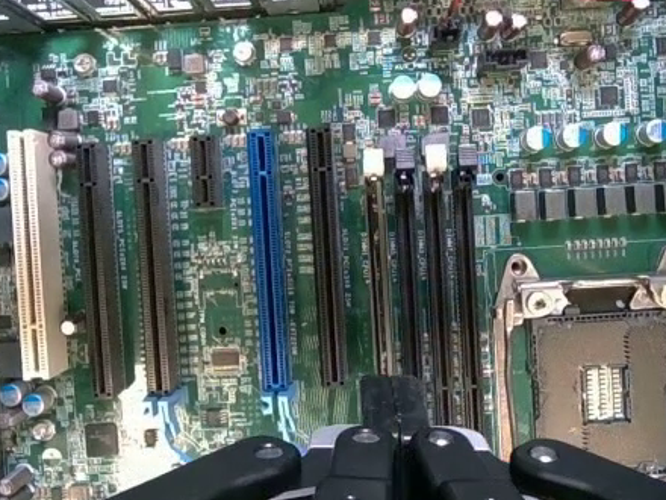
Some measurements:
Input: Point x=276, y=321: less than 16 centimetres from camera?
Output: No.
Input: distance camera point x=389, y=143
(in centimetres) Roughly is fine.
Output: It's roughly 21 centimetres from the lens.
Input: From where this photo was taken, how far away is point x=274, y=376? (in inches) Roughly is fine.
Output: It's 8 inches away.
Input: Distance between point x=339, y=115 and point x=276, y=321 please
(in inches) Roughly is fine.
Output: 3 inches
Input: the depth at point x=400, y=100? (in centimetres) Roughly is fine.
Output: Approximately 21 centimetres.
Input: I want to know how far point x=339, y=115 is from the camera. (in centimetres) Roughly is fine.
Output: Somewhere near 21 centimetres.
